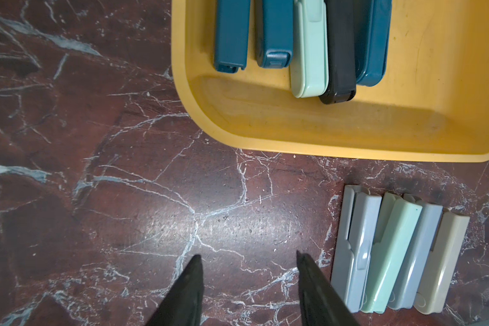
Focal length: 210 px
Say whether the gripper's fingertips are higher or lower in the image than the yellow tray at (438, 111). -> lower
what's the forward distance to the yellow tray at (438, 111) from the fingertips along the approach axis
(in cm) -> 21.0 cm
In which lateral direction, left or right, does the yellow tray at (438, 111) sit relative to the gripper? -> right
